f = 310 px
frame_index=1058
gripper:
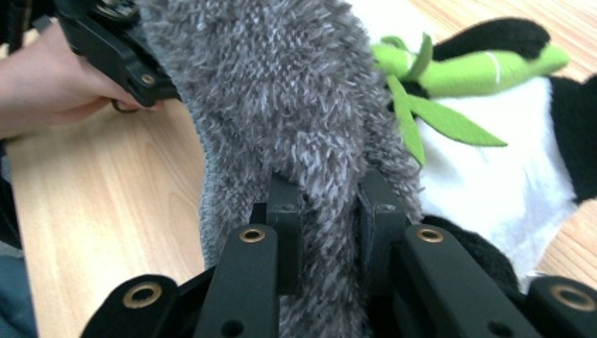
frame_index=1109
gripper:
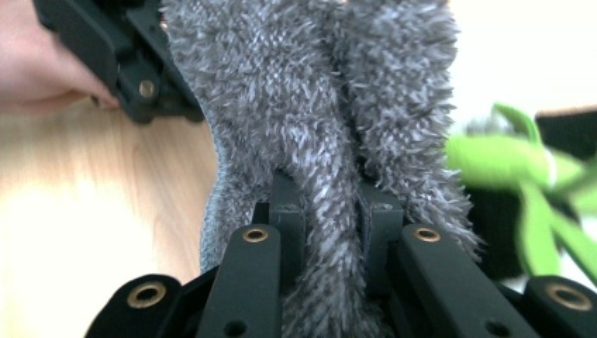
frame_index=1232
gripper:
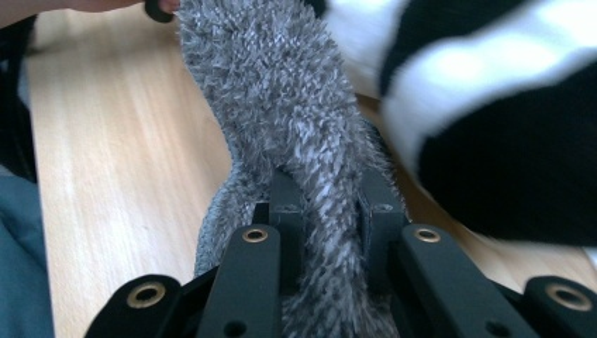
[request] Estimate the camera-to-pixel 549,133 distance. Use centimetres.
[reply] about 9.6 centimeters
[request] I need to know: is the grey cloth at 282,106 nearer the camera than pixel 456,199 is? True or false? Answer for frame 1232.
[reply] true
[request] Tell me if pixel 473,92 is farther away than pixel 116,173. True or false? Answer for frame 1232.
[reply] false
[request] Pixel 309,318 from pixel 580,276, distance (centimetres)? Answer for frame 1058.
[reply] about 20.1 centimeters
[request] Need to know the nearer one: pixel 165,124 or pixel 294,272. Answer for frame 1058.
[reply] pixel 294,272
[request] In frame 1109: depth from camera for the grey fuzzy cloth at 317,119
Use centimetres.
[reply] about 8.6 centimeters
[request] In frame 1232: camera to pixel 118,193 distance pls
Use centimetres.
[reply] about 20.6 centimeters
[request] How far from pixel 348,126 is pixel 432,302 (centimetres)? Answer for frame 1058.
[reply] about 5.0 centimeters
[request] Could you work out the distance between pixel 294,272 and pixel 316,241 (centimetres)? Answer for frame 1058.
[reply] about 1.0 centimeters
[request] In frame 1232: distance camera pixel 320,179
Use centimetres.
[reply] about 8.6 centimeters
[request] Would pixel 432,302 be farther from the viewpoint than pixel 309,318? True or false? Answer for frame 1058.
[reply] false
